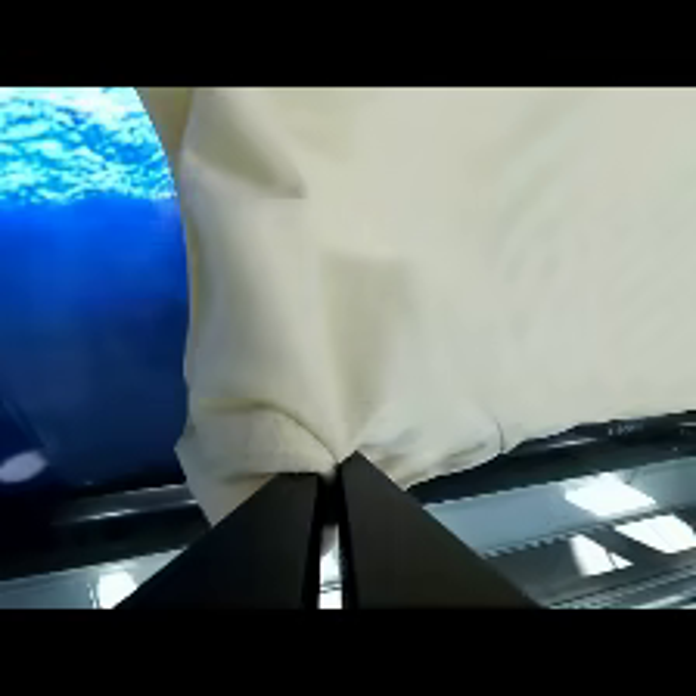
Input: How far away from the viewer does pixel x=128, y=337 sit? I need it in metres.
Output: 0.315 metres
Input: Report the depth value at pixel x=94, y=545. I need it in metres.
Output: 0.338 metres
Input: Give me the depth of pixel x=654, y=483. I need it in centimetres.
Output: 47.3 centimetres
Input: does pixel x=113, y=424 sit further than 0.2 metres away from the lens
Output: Yes
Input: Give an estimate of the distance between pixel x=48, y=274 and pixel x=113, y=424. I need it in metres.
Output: 0.073 metres
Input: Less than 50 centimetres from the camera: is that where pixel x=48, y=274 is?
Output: Yes
